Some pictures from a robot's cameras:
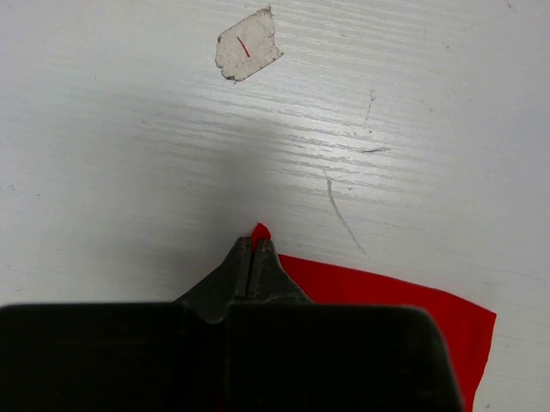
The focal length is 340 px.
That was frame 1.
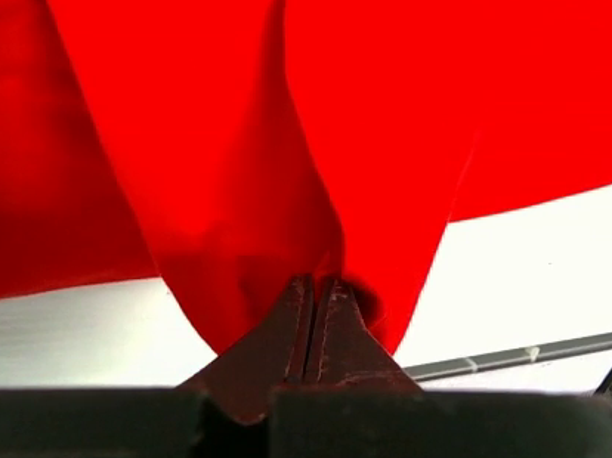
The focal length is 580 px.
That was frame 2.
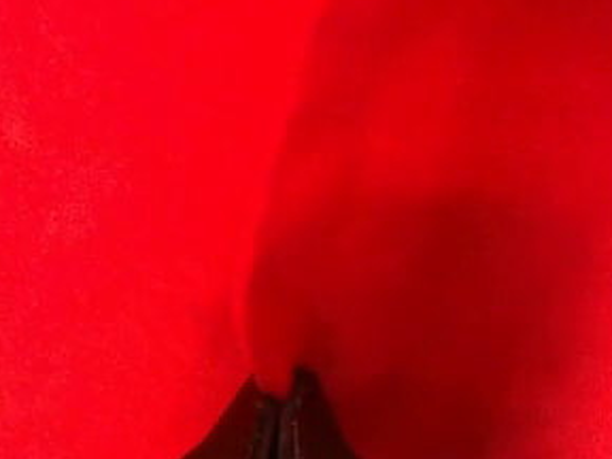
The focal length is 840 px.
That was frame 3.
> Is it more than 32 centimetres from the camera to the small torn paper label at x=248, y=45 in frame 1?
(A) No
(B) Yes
(A)
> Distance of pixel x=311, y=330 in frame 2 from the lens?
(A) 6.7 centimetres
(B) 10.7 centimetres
(B)
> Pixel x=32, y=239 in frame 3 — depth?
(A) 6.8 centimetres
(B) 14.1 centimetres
(B)
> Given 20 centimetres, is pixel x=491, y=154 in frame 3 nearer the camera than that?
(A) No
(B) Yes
(B)
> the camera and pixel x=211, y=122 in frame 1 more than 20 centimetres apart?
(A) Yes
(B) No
(B)
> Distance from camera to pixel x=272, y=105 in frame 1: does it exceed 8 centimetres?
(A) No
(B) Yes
(B)
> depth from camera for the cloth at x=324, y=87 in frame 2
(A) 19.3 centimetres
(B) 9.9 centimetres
(A)
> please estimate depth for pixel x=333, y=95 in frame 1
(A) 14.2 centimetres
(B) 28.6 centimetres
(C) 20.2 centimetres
(A)
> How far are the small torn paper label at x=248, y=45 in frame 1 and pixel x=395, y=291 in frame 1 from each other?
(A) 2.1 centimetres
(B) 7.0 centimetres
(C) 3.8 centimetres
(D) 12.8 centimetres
(D)
